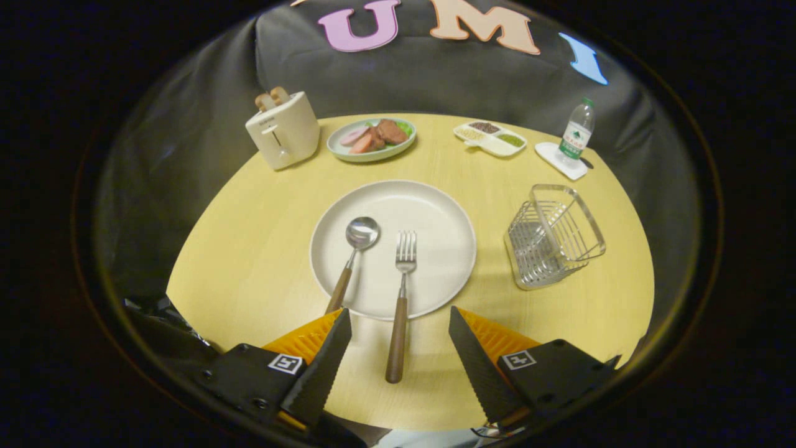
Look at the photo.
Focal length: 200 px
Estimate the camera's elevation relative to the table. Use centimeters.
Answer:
23.3 cm
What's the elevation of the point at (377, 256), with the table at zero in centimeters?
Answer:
0.0 cm
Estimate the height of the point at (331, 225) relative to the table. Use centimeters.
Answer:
1.5 cm
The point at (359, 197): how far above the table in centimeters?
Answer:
2.0 cm
